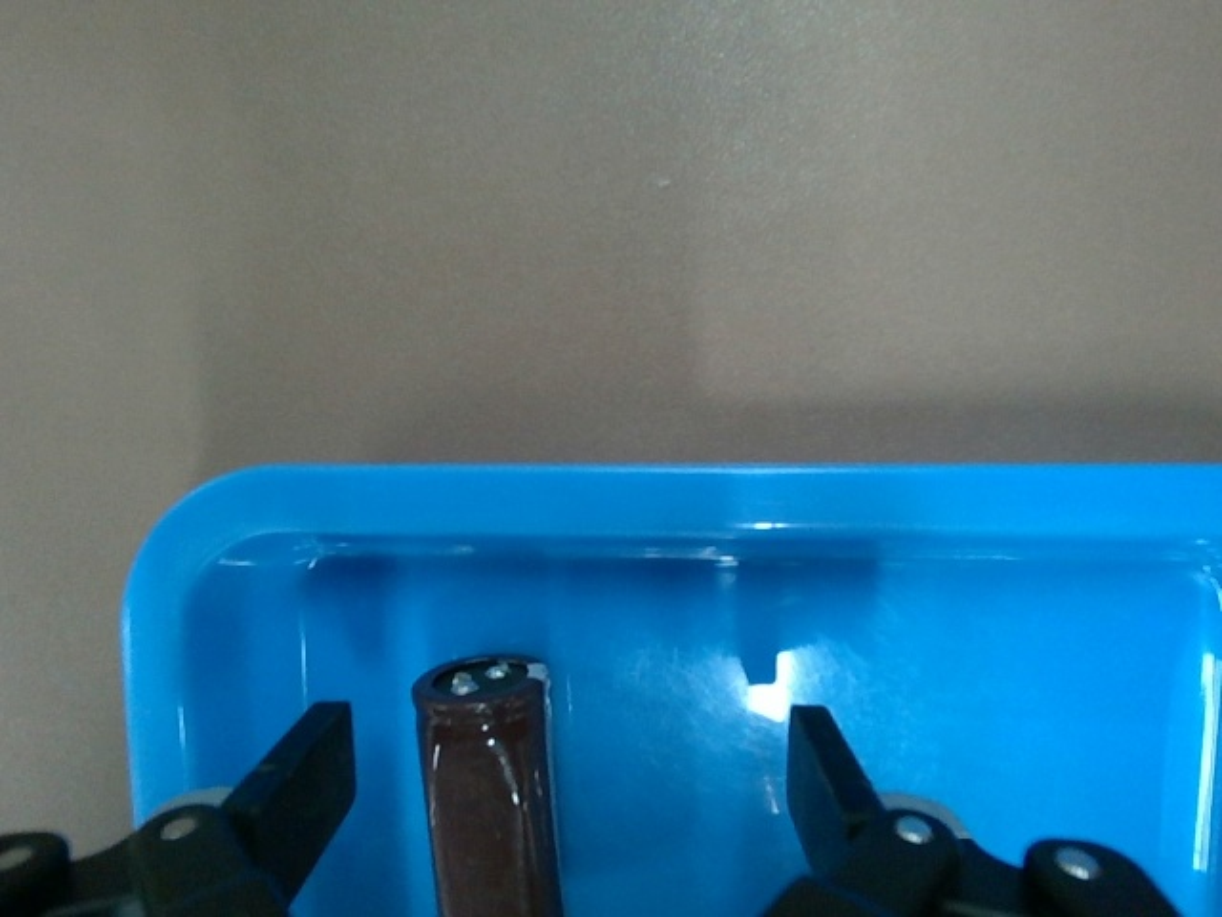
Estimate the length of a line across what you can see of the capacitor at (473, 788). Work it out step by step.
Real size ≈ 2.6 cm
Edge pixels: (427, 792), (551, 784)
Apparent size = √((551 − 427)² + (792 − 784)²) = 124 px
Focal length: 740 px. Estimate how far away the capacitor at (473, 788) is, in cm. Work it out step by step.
Distance = focal length × real size / apparent size = 740 × 2.6 / 124 = 15.5 cm
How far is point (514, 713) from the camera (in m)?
0.153
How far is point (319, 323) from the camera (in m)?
0.174
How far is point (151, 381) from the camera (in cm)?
17.8
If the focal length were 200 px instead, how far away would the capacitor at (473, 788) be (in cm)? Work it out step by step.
Distance = focal length × real size / apparent size = 200 × 2.6 / 124 = 4.2 cm
